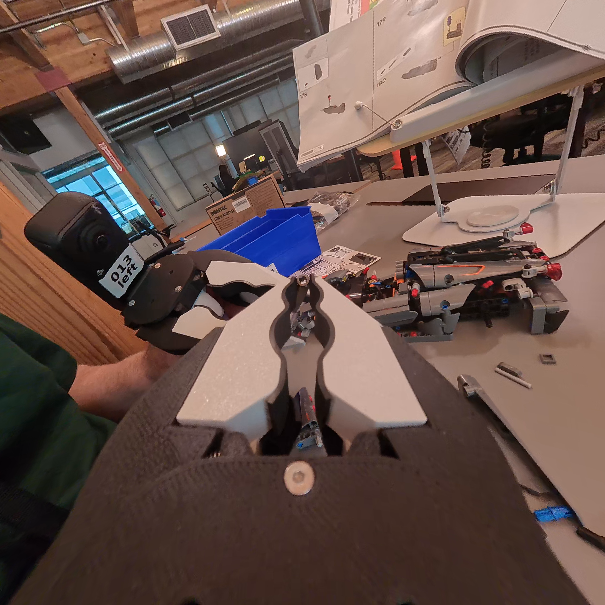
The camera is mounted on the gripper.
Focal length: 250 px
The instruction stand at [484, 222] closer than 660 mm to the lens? Yes
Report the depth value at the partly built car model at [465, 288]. 230 mm
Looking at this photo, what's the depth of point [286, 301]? 110 mm
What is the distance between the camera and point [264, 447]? 231 mm
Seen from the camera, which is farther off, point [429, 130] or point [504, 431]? Point [429, 130]
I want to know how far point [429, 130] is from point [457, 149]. 2682 mm
